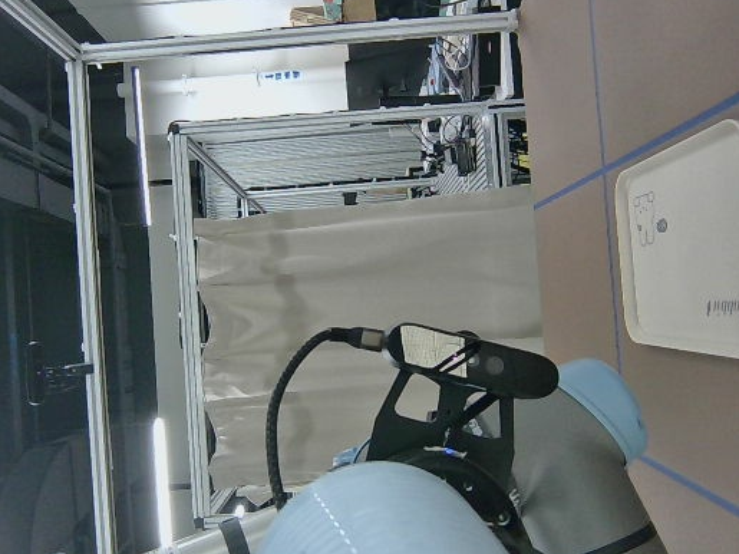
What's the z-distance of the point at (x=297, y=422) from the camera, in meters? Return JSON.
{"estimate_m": 1.960}

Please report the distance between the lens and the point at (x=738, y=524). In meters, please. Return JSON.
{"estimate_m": 0.671}

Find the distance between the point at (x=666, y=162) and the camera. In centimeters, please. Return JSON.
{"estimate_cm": 76.9}

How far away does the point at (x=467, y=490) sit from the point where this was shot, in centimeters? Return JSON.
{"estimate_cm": 34.1}

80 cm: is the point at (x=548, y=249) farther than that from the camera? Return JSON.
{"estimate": true}

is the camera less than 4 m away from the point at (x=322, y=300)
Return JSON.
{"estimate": true}

